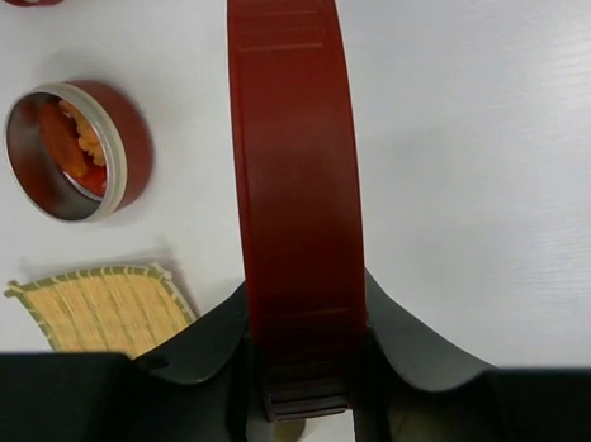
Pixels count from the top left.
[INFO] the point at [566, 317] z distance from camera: 33.2 cm
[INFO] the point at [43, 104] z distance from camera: 40.1 cm
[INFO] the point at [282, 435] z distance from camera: 42.7 cm
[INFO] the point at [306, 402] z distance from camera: 9.9 cm
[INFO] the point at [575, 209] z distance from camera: 30.7 cm
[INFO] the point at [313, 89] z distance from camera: 8.0 cm
